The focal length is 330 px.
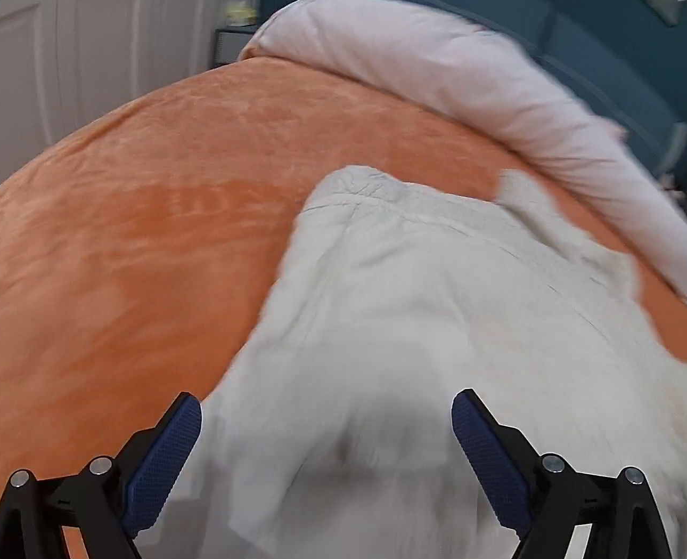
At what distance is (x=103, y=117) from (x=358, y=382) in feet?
1.299

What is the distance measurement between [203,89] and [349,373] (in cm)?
44.2

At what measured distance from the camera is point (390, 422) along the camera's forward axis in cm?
13.4

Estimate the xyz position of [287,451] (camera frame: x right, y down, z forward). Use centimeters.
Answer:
(-2.2, 6.9, 11.9)

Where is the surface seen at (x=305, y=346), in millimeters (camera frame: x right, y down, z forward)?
(-17, 31, 150)

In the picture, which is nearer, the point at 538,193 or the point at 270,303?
the point at 270,303

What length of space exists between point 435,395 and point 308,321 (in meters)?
0.071

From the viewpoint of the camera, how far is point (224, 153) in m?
0.274

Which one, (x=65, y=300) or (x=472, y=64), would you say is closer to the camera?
(x=65, y=300)

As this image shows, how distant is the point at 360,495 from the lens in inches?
4.43

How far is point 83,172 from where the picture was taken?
20.7 cm

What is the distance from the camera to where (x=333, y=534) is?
0.331ft

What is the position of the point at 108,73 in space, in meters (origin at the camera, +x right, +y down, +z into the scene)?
(-0.729, -0.685, 0.698)

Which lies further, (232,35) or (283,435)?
(232,35)

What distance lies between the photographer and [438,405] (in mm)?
142

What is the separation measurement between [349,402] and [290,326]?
45 millimetres

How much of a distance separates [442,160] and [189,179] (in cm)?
32.2

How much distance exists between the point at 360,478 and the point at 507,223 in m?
0.239

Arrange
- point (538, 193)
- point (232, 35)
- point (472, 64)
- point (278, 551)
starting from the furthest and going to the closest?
point (232, 35) → point (472, 64) → point (538, 193) → point (278, 551)

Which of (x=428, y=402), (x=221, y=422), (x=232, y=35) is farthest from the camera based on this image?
(x=232, y=35)

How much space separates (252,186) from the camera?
251 millimetres

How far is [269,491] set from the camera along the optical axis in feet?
0.355

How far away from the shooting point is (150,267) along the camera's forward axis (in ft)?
0.560
